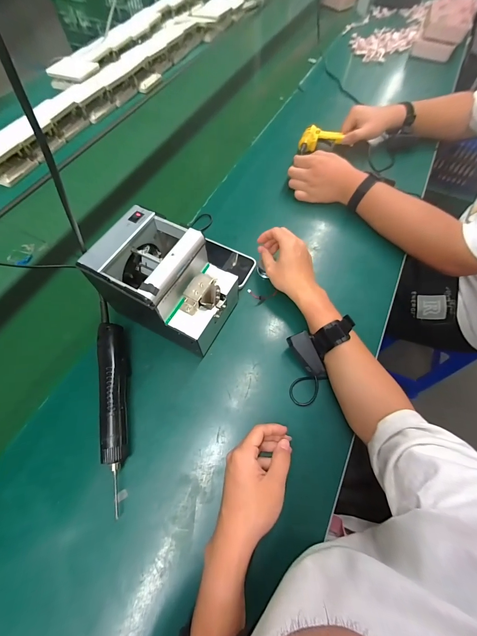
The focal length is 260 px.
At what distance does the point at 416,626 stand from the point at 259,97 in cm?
111.0

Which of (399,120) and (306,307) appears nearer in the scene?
(306,307)

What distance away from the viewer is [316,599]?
0.728 feet

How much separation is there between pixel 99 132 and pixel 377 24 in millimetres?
1153

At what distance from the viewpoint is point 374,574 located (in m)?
0.220

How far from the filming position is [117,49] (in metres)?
0.889

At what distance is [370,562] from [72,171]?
100.0 cm

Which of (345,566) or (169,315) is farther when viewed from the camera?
(169,315)

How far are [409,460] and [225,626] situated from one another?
0.792 ft

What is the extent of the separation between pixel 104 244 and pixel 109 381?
0.194 metres

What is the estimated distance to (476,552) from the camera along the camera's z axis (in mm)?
194

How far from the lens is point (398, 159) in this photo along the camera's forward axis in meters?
0.663

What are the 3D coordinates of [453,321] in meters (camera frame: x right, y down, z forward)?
(0.524, 0.007, 0.639)

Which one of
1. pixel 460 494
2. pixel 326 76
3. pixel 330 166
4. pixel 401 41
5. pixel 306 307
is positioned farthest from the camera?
pixel 401 41

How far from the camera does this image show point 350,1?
1.138 meters

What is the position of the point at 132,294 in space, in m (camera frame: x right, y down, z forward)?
(-0.133, -0.029, 0.329)

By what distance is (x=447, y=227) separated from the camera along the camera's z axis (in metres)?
0.468

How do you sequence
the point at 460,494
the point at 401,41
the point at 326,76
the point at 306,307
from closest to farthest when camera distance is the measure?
the point at 460,494
the point at 306,307
the point at 326,76
the point at 401,41

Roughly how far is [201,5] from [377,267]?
1378mm

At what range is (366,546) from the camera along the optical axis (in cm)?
30.8

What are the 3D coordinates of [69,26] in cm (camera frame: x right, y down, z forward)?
(-91.3, -157.3, 141.2)

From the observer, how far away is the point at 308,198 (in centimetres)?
59.7

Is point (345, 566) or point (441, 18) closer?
point (345, 566)
